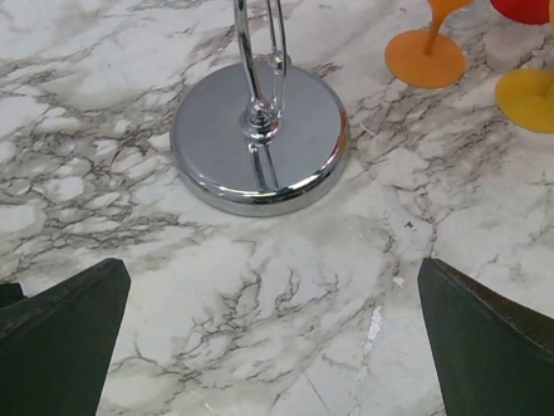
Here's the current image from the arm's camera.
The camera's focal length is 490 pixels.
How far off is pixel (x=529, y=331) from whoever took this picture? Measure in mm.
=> 87 mm.
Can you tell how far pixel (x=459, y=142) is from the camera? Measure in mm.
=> 410 mm.
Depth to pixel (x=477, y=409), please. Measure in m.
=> 0.102 m.
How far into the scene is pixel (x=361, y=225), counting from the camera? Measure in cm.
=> 37.3 cm.
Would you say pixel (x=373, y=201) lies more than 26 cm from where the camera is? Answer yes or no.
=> Yes.
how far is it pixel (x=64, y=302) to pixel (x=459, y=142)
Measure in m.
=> 0.369 m.
